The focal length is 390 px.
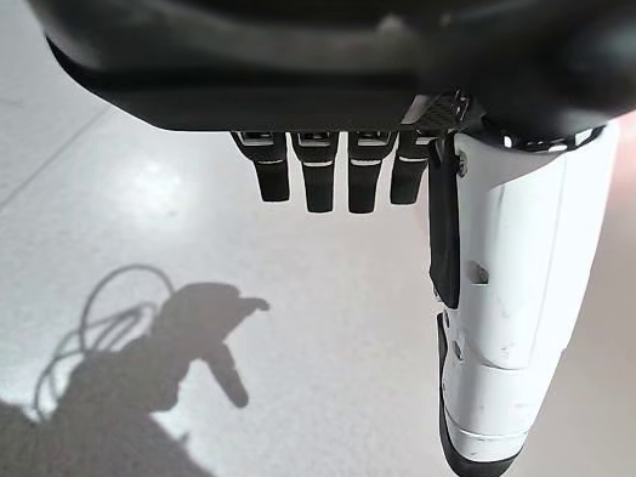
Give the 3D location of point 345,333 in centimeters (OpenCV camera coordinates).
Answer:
(4.1, 14.0, 58.2)

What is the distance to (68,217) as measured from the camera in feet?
1.660

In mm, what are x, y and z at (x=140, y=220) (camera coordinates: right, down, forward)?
(-233, -24, 536)

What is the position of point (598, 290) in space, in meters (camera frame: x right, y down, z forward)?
(0.638, 0.119, 0.851)

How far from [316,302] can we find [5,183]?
0.414 metres

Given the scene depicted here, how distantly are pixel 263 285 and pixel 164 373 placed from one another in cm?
16.3

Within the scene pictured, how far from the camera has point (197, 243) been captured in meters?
0.552

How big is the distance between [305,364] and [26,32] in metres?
0.607

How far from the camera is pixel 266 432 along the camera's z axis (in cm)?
49.6

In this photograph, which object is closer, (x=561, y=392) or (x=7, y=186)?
(x=7, y=186)

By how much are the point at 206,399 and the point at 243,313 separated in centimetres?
11.2

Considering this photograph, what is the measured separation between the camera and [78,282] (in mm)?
484

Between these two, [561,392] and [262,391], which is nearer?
[262,391]

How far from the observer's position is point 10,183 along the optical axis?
497 millimetres

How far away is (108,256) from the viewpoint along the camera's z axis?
0.506m

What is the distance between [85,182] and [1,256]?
0.125 m

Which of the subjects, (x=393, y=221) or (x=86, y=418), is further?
(x=393, y=221)

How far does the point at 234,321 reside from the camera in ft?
1.742

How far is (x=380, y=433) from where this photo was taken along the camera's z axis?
1.797 ft

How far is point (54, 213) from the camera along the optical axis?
0.503 m

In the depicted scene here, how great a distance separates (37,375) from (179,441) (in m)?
0.165
